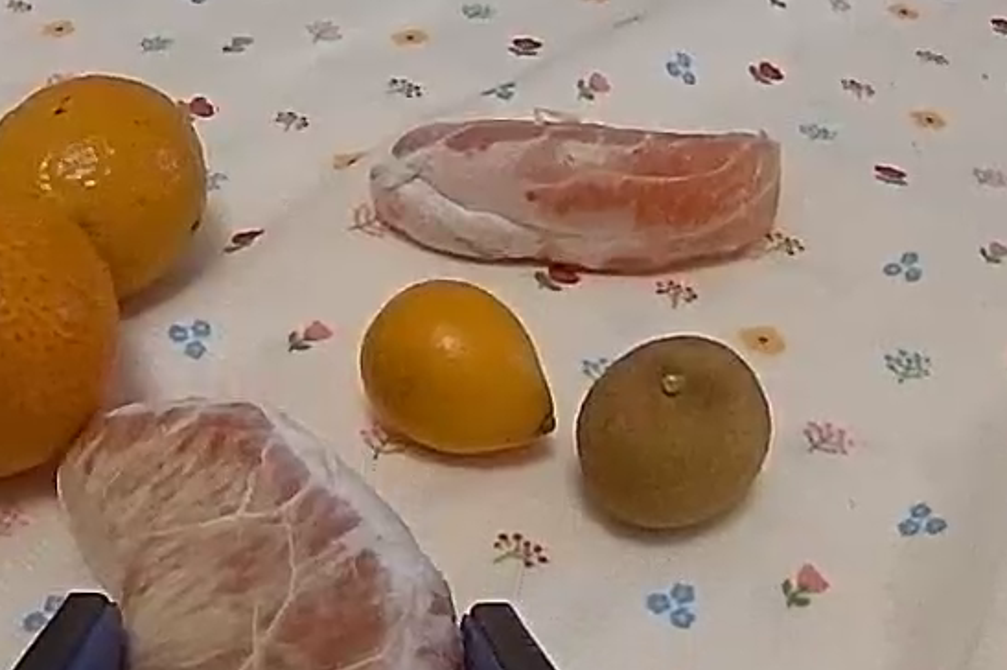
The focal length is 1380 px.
Is the small kumquat-looking orange fruit at <453, 369> too wide to grasp if the fingers open to 2 inches? Return a boolean.

False

As the camera sees it, how much left or right, up or down, and forward or back does the brownish-green round fruit at <674, 433> need to travel to get to the small kumquat-looking orange fruit at <453, 369>?

1.1 inches left, 0.3 inches up, 0.6 inches forward

Is the brownish-green round fruit at <674, 433> too wide for the fingers, given they open to 3 inches? Return a boolean.

False

